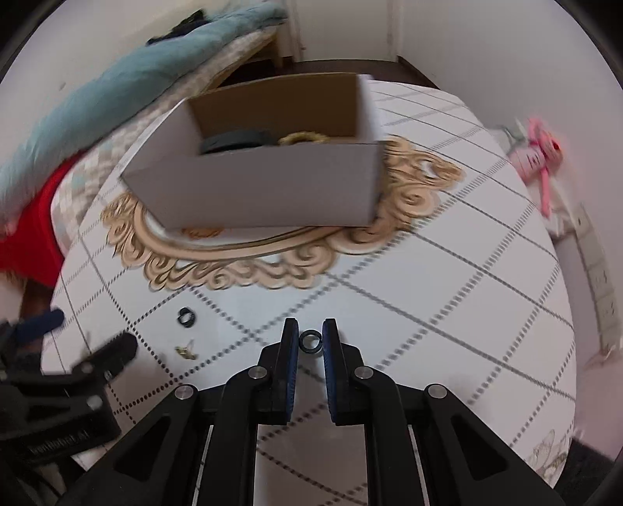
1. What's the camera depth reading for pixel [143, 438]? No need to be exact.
4 centimetres.
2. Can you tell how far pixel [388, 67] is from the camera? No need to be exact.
140 centimetres.
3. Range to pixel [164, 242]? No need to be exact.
18 centimetres.
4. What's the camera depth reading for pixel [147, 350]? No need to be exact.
14 centimetres.
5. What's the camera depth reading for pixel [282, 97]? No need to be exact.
18 centimetres.
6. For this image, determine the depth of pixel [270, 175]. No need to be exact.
13 centimetres.
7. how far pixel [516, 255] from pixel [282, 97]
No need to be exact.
24 centimetres.
